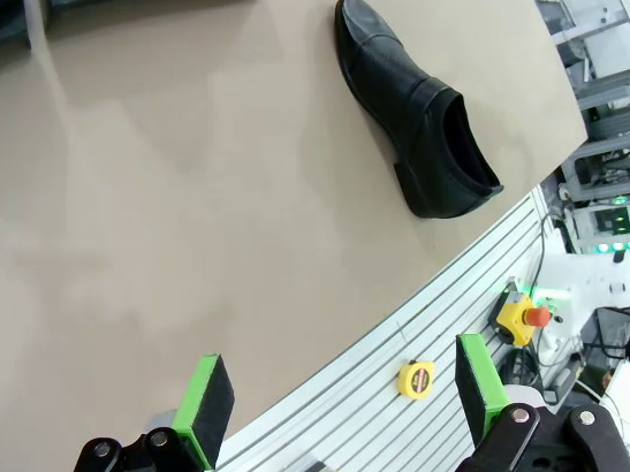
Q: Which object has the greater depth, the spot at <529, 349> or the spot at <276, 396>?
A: spot at <529, 349>
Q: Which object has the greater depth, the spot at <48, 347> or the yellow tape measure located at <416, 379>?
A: yellow tape measure located at <416, 379>
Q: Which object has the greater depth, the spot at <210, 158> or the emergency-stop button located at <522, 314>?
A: emergency-stop button located at <522, 314>
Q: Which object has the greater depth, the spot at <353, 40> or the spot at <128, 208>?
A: spot at <353, 40>
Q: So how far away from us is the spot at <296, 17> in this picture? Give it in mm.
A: 409
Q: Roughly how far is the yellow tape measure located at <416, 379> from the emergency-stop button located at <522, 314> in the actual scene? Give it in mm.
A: 253
